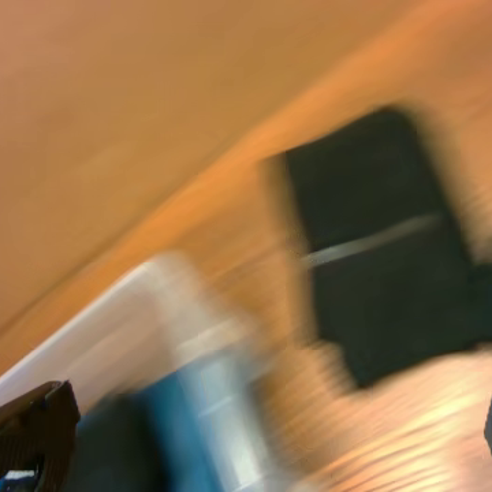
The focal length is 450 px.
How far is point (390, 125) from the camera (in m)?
0.408
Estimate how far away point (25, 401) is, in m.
0.080
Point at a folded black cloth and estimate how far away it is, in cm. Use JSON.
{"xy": [381, 239], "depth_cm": 37.2}
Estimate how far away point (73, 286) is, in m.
0.607
